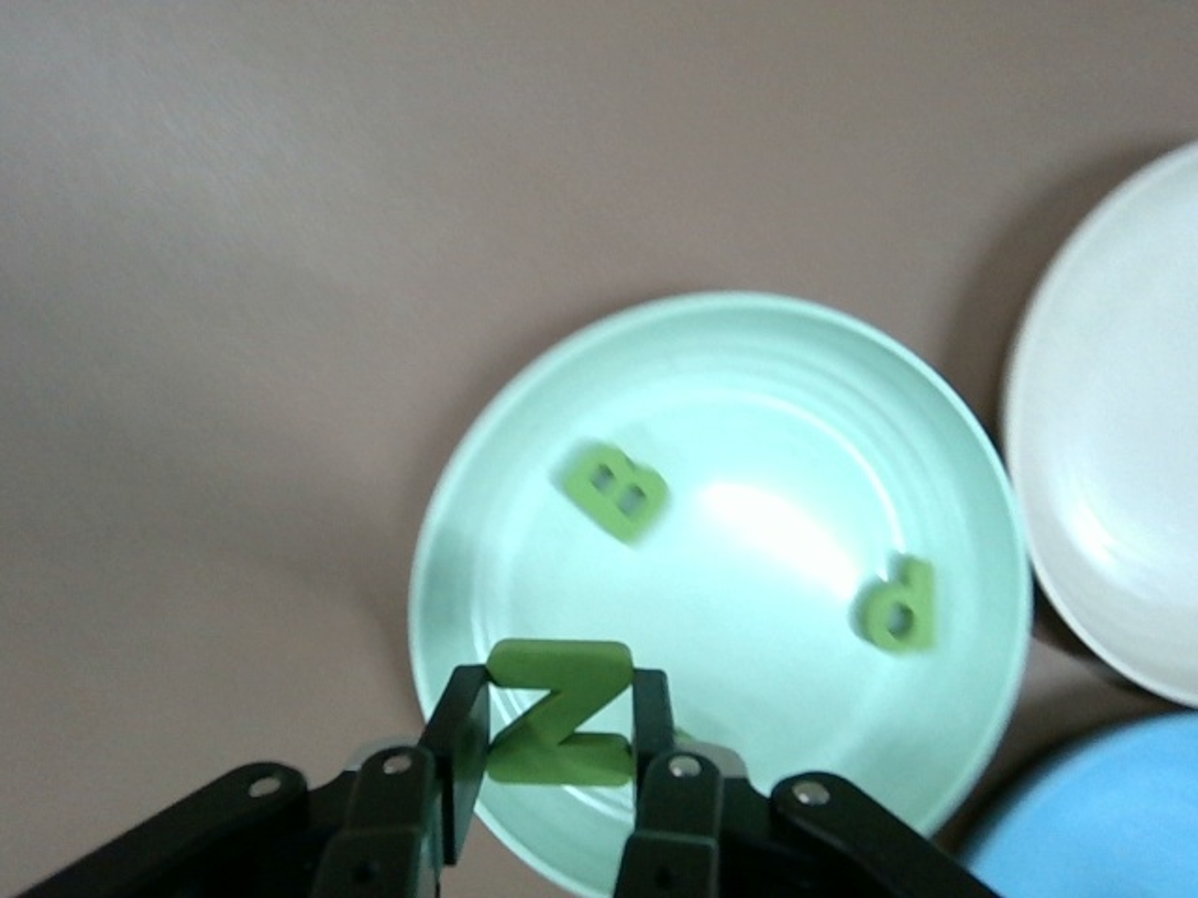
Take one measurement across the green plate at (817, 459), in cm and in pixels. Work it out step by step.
Actual span ≈ 19.3 cm
Opposite edges: (448, 468), (1030, 606)
Span in the image = √((1030 − 448)² + (606 − 468)²) = 598 px
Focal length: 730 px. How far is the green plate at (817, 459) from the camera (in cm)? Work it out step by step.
Distance from the camera = focal length × actual span ÷ span in the image = 730 × 19.3 ÷ 598 = 23.6 cm
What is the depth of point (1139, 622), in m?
0.262
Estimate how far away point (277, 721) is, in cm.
23.6
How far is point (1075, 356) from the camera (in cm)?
25.4
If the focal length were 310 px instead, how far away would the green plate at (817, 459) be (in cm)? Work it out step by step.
Distance from the camera = focal length × actual span ÷ span in the image = 310 × 19.3 ÷ 598 = 10.0 cm
